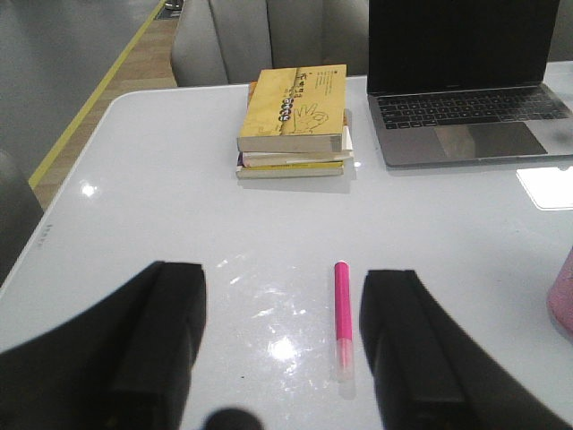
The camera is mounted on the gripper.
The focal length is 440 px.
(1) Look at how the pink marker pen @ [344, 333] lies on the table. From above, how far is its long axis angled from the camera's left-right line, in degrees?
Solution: 87
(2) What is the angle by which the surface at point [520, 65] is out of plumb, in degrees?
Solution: 10
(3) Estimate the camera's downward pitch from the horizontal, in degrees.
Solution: 43
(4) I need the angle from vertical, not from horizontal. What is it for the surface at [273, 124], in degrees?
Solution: 87
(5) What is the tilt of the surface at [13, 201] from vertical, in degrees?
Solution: 10
